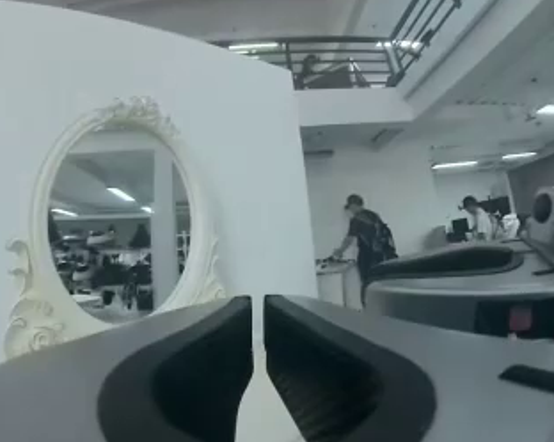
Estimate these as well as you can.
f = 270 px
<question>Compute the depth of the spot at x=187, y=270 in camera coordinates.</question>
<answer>Approximately 84.5 cm.</answer>
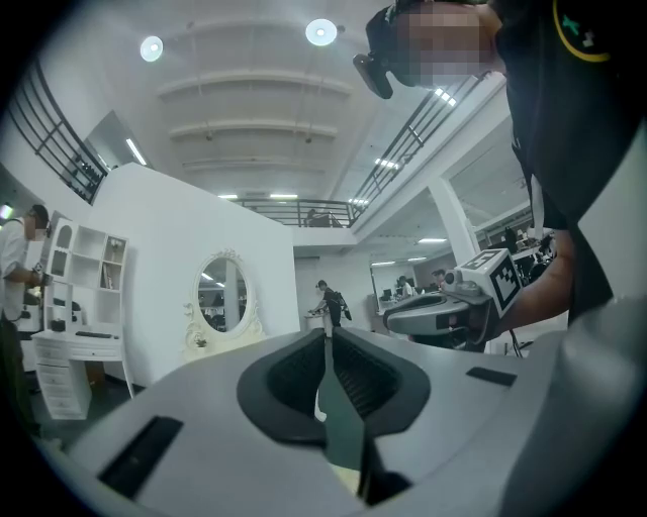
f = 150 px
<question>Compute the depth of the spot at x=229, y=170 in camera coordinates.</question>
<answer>Approximately 468.1 cm.</answer>
